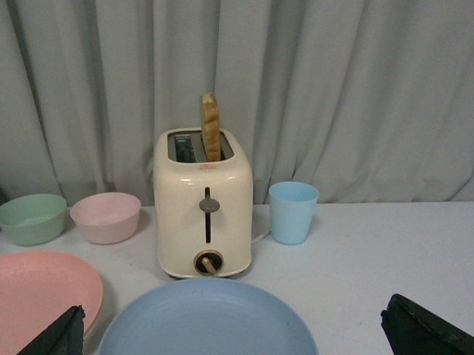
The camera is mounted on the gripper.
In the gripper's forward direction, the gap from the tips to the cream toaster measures 0.327 metres.
